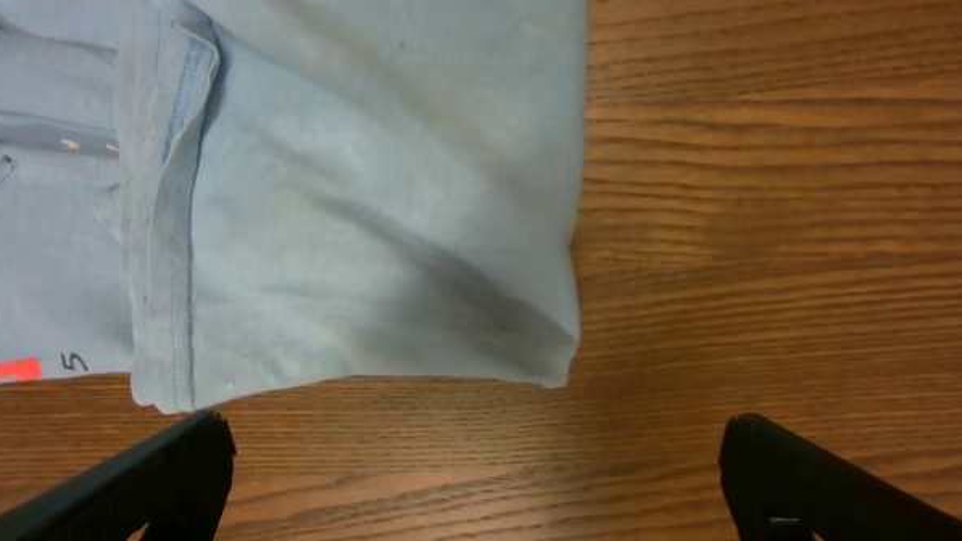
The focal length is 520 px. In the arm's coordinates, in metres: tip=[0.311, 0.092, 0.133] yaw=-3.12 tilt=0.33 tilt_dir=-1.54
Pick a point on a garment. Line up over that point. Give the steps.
Garment: at (348, 95)
Where the gripper would land: (477, 296)
Gap right in the image ≈ -0.056 m
Gap up in the image ≈ 0.088 m
Image right, in the arm's axes = (cos(yaw), sin(yaw)) = (cos(-3.12), sin(-3.12)) = (-1.000, -0.022)
Image up, in the arm's axes = (-sin(yaw), cos(yaw)) = (0.022, -1.000)
Move = gap right × image right + gap up × image up = -0.056 × (-1.000, -0.022) + 0.088 × (0.022, -1.000) = (0.058, -0.087) m
New position = tip + move = (0.311, 0.092) + (0.058, -0.087) = (0.369, 0.005) m
Length of the move = √(0.058² + (-0.087)²) = 0.105 m
Lined up already (within 0.02 m)? 0.105 ≥ 0.02, so no
